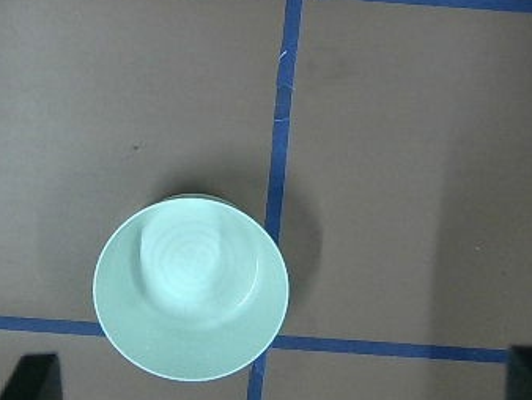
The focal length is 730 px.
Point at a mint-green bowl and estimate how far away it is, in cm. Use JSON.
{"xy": [192, 276], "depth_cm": 48.5}
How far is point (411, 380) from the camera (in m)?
0.503
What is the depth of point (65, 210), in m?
0.478
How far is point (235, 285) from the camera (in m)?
0.485
